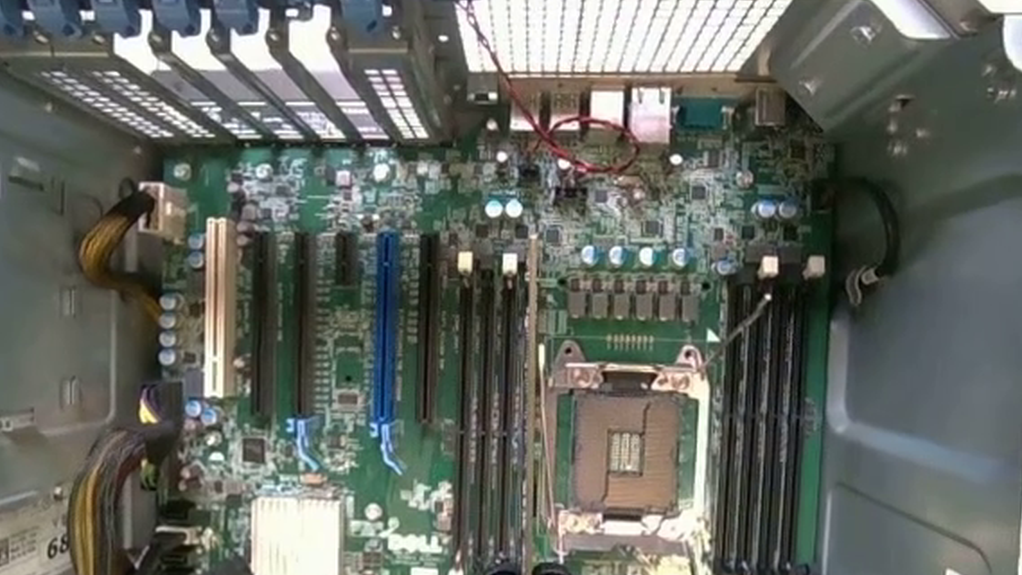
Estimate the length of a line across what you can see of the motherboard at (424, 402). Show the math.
Actual size: about 30.7 cm
Edges: (185, 417), (823, 378)
Size in the image = sqrt((823 - 185)^2 + (417 - 378)^2) = 639 px
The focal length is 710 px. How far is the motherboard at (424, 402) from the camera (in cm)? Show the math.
Depth = focal length * actual size / size in the image = 710 * 30.7 / 639 = 34.1 cm
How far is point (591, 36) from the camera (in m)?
0.26
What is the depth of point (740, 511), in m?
0.33
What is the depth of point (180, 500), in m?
0.36
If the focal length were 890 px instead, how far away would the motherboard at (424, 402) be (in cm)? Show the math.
Depth = focal length * actual size / size in the image = 890 * 30.7 / 639 = 42.8 cm
